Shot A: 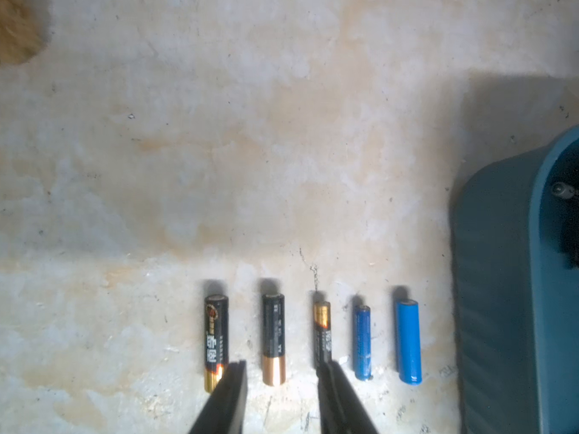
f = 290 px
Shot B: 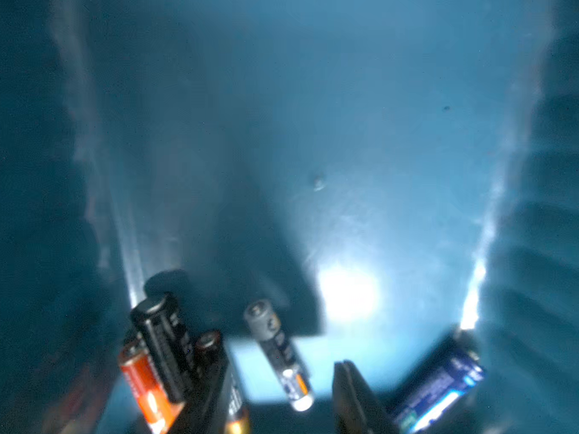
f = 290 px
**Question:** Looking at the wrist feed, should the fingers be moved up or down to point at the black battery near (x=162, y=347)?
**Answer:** Up

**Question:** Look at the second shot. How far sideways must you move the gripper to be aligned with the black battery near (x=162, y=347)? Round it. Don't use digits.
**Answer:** Left: four centimetres

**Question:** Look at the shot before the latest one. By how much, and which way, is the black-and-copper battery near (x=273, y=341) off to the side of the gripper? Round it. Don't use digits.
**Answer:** Left: one centimetre

